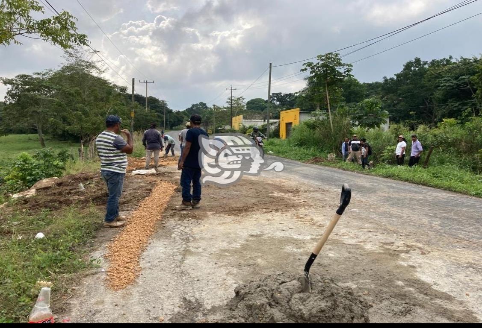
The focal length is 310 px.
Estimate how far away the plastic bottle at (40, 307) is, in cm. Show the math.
Opposite edges: (42, 287), (42, 323)
True size: about 28.1 cm
Size in pixels = 323 - 287 = 36 px
Depth = focal length * true size / size in pixels = 310 * 28.1 / 36 = 242.0 cm
